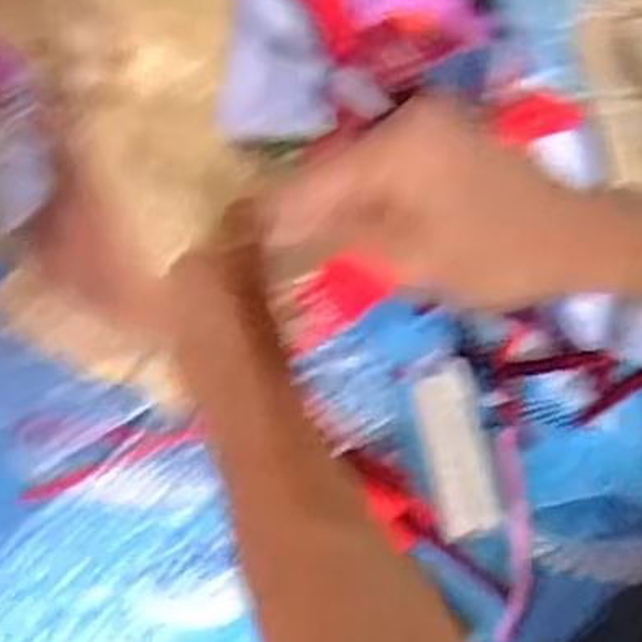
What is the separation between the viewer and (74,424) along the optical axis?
2.464ft

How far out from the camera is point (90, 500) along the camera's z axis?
0.730 metres

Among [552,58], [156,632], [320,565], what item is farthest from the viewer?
[552,58]

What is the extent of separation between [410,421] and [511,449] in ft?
0.249

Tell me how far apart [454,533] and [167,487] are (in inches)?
7.64

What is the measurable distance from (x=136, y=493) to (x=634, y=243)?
0.440m

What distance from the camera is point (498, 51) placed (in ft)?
2.790

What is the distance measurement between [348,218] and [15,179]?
0.396 metres

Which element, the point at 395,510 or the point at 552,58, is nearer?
the point at 395,510

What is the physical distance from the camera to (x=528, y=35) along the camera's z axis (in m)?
0.856

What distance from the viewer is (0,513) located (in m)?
0.731

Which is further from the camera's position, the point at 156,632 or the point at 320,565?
the point at 156,632

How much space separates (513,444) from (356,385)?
120 mm

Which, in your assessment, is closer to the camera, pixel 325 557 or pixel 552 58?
pixel 325 557

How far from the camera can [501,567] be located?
2.246 ft

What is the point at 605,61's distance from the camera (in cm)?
85.1

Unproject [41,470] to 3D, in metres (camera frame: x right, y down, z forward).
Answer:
(-0.191, 0.103, 0.743)

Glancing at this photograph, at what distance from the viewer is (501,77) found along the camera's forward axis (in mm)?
843

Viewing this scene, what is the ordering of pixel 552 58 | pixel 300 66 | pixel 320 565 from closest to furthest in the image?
1. pixel 320 565
2. pixel 300 66
3. pixel 552 58

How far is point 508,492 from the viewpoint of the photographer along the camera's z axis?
0.716 m

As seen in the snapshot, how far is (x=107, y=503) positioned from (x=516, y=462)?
0.281 meters

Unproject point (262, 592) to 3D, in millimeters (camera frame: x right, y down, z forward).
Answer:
(-20, 92, 364)

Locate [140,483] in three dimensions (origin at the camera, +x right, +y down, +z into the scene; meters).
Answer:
(-0.122, 0.110, 0.728)
